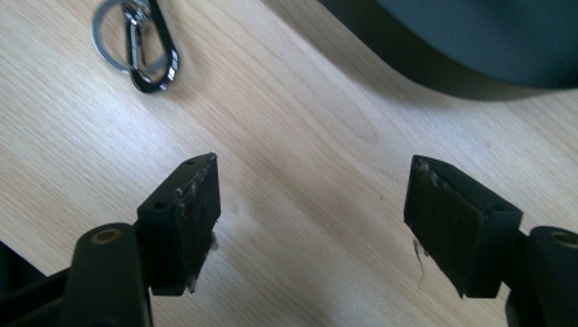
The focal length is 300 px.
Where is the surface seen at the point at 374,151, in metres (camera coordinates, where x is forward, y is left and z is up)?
(0.125, -0.036, 0.005)

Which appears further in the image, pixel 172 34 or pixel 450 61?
pixel 172 34

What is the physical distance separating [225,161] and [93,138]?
2.19 inches

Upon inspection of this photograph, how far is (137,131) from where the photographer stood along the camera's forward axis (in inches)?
4.82

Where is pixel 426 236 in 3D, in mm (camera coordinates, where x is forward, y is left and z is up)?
(87, -41, -22)

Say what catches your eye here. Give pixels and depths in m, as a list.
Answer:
- carabiner (141,47): 0.117 m

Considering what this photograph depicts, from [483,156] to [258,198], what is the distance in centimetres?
9.8

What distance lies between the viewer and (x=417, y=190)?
9.1cm

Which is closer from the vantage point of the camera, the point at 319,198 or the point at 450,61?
the point at 450,61

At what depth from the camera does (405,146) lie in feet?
0.41

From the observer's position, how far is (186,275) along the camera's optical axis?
7.0 centimetres

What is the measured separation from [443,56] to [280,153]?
0.224 ft

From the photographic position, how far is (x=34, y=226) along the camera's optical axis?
12.3cm

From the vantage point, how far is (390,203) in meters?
0.13

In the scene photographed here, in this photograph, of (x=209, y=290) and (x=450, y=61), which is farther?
(x=209, y=290)

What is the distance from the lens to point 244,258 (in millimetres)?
126

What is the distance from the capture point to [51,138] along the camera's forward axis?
0.399 ft

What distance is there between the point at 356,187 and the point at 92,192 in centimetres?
11.1
